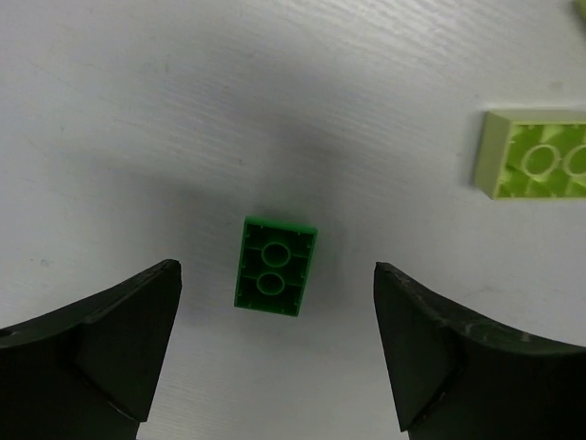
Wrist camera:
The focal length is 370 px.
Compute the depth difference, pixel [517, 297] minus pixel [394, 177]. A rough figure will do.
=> 3 cm more distance.
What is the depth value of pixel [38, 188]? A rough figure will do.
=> About 18 cm.
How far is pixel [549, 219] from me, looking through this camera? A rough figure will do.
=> It's 18 cm away.
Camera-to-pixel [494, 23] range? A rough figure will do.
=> Somewhere near 14 cm.
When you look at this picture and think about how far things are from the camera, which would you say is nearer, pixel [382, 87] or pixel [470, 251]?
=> Pixel [382, 87], by the look of it.
